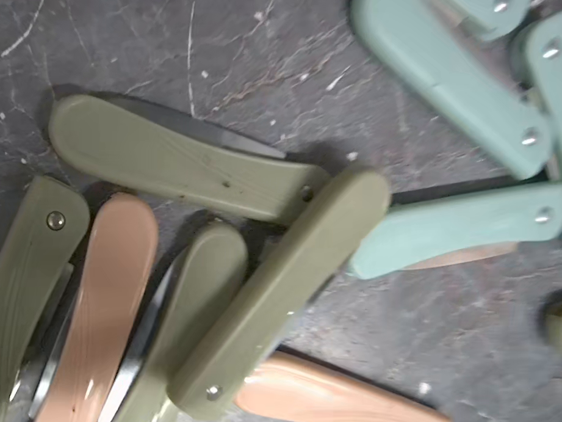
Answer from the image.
Question: At what distance from the camera does the spot at pixel (30, 275) appear? (in m) Answer in JSON.
Answer: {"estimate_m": 0.115}

Question: the depth at the spot at pixel (417, 392)? (in m) Answer in JSON.
Answer: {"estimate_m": 0.188}

Question: depth of the spot at pixel (25, 36)
(in m) Answer in JSON.
Answer: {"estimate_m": 0.119}

Question: How far does the camera sit from the spot at pixel (204, 61)? (in m) Answer in JSON.
Answer: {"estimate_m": 0.144}

Question: Depth reading at the spot at pixel (542, 397)? (in m) Answer in JSON.
Answer: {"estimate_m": 0.215}

Question: depth of the spot at pixel (404, 224)
(in m) Answer in JSON.
Answer: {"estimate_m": 0.170}

Question: Q: distance between the spot at pixel (404, 224) and the spot at pixel (232, 369)? (in m) Answer in JSON.
Answer: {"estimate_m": 0.082}

